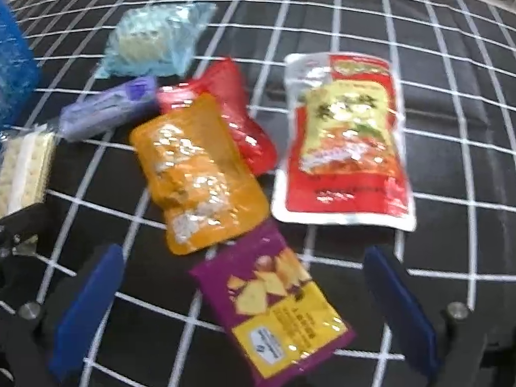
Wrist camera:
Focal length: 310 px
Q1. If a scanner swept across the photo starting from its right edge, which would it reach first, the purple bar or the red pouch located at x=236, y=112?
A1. The red pouch

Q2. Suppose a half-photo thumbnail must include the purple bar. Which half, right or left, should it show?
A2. Left

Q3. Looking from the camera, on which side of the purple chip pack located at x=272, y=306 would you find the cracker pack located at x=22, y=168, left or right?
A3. Left

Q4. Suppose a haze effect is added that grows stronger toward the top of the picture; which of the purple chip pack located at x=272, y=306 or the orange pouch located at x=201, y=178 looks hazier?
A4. The orange pouch

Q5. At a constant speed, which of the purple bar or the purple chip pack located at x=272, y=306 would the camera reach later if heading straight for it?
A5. The purple bar

